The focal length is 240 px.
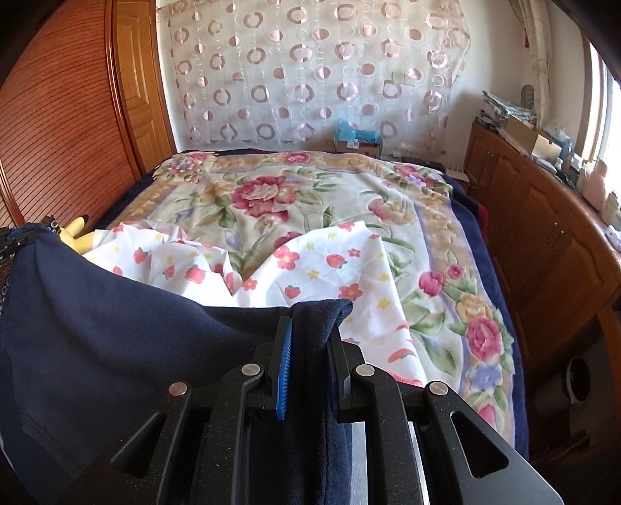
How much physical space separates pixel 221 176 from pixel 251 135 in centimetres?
86.9

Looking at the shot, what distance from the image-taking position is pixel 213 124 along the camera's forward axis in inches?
62.40

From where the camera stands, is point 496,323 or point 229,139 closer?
point 496,323

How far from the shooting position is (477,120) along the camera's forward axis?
3.846 feet

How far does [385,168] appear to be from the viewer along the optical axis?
3.324 ft

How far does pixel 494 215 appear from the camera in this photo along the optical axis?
1.101 metres

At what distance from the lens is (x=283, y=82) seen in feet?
4.275

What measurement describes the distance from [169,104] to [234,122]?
2.175 feet

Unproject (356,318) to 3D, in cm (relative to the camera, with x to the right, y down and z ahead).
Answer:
(11.0, 12.0, 51.8)

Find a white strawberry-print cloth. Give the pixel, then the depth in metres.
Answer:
[318,272], 0.614 metres

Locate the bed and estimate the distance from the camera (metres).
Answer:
(471, 217), 0.797 metres

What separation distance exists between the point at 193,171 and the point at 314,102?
38.75 inches

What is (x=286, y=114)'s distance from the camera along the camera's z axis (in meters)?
1.494

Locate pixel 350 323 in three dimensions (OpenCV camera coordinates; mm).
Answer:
(95, 129, 515)

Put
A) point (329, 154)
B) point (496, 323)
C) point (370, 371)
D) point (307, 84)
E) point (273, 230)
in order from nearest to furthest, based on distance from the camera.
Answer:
point (370, 371) < point (496, 323) < point (273, 230) < point (329, 154) < point (307, 84)

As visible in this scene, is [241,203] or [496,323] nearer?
[496,323]

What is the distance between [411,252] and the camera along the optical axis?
2.214 feet

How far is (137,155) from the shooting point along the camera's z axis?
0.901 metres

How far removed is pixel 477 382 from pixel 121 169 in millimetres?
1532
